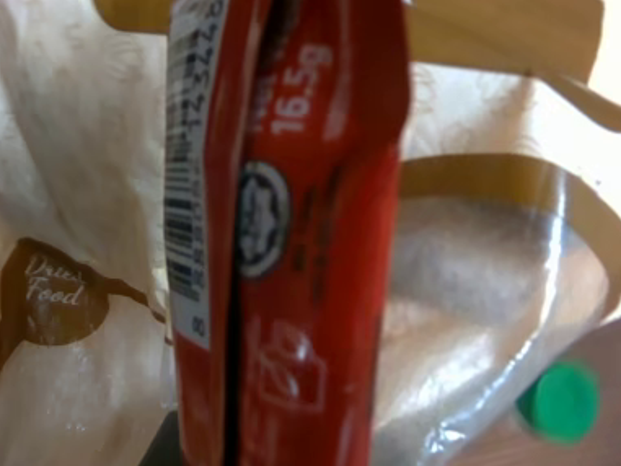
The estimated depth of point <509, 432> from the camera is 52.4 cm.
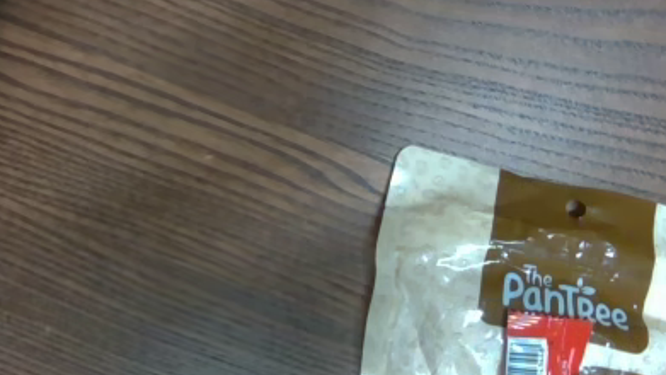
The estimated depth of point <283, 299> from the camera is 23.8 cm.
